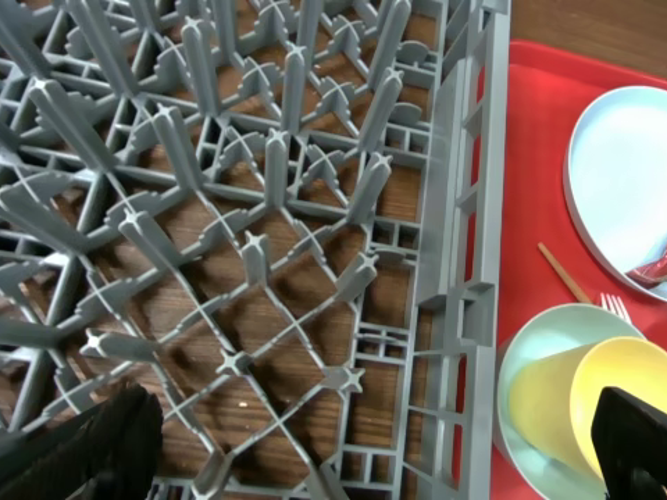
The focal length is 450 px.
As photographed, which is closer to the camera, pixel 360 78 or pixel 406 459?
pixel 406 459

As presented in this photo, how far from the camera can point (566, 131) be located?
352 mm

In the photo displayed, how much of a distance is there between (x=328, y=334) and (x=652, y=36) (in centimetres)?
41.7

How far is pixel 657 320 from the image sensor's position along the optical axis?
1.051 ft

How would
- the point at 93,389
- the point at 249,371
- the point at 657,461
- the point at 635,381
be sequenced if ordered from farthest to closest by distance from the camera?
the point at 249,371, the point at 93,389, the point at 635,381, the point at 657,461

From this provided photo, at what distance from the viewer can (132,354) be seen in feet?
0.747

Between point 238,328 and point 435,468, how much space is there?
0.456ft

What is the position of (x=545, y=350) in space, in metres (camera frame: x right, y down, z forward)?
(0.138, 0.066, 0.281)

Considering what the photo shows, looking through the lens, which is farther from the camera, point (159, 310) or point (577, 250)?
point (577, 250)

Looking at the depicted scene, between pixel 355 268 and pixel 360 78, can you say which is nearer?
pixel 355 268

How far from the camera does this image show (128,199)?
26.5 cm

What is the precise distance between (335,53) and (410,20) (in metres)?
0.082

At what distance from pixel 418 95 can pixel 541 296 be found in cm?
17.6

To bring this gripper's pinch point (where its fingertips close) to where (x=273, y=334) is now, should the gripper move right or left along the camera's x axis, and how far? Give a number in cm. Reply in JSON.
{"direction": "left", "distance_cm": 4.5}

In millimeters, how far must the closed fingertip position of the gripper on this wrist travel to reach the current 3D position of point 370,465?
189

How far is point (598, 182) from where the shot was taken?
13.37 inches

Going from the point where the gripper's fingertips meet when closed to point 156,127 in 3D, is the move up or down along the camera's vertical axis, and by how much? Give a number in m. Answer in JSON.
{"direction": "up", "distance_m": 0.092}

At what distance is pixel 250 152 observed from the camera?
286 millimetres

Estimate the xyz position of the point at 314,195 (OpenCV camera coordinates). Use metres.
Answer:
(-0.012, -0.037, 0.307)

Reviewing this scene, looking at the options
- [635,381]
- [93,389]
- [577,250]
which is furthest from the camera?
[577,250]

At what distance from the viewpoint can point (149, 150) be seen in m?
0.303

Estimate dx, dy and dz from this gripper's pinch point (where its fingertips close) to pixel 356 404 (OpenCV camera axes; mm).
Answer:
(6, 62, 184)

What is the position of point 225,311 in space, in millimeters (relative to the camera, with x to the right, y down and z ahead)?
(-65, 38, 283)

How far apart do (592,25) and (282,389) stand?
41.4 cm

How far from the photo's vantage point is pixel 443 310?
0.274 metres

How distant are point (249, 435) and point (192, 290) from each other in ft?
0.298

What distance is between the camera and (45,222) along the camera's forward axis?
0.226m
